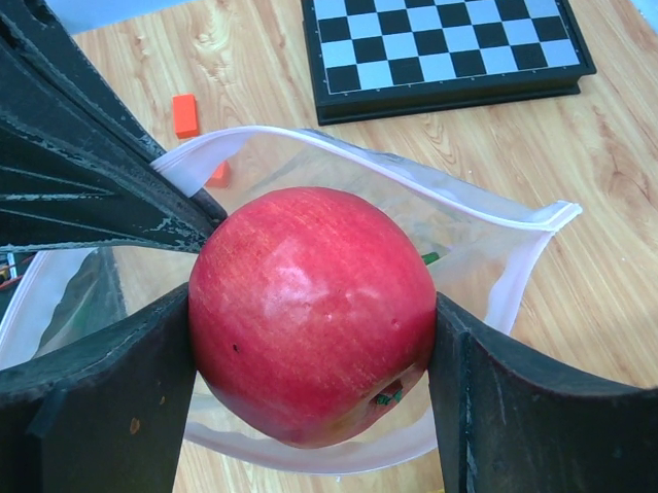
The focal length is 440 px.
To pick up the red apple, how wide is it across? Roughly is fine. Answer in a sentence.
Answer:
That'd be about 7 cm.
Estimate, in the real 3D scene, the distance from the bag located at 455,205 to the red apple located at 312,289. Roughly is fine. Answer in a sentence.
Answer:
That's roughly 5 cm.
